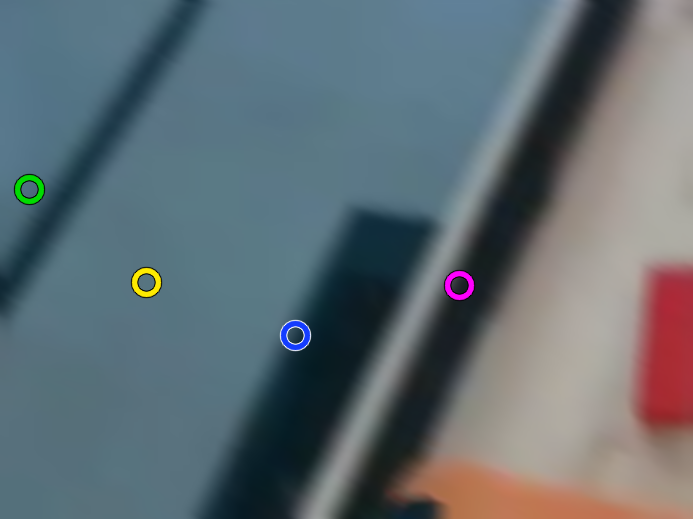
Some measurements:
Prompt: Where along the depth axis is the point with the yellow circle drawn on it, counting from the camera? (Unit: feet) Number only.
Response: 6.0

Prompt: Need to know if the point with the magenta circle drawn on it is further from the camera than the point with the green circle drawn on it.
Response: No

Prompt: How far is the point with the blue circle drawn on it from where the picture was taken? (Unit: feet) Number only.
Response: 2.9

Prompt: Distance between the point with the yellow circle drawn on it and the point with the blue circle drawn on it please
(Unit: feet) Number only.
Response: 3.3

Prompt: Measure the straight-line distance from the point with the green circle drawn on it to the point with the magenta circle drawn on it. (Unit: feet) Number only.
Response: 5.7

